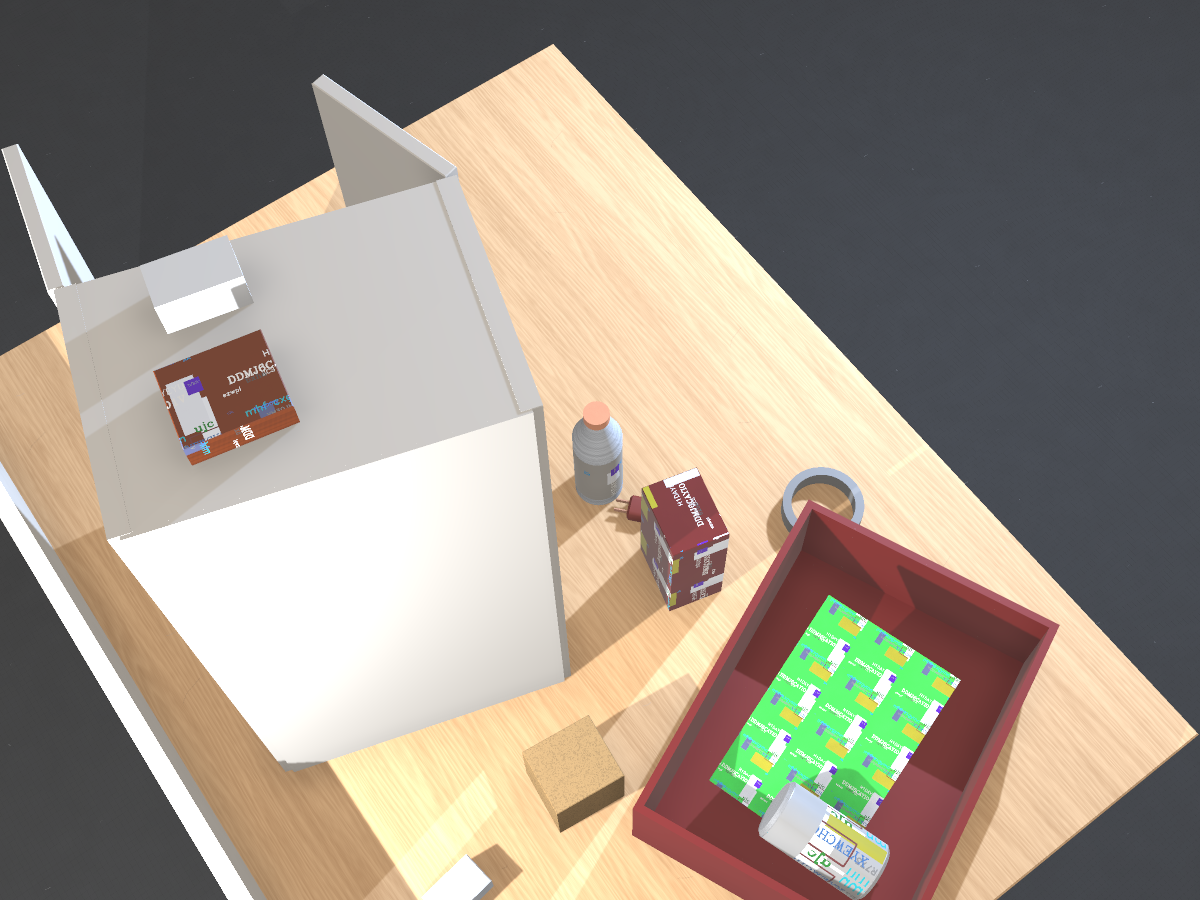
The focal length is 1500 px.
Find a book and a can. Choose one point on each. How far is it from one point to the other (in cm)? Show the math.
Book: pixel (837, 718), depth ≈ 159.4 cm
Can: pixel (824, 841), depth ≈ 151.5 cm
Difference in the image plane ≈ 11.3 cm
Depth difference = 159.4 - 151.5 = 7.9 cm
Total distance = sqrt(difference in the image plane^2 + depth difference^2) = sqrt(11.3^2 + 7.9^2) = 13.8 cm
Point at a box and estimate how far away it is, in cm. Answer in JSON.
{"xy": [683, 538], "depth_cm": 161.4}
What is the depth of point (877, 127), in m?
3.094
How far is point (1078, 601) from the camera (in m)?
2.618
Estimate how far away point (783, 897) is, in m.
1.498
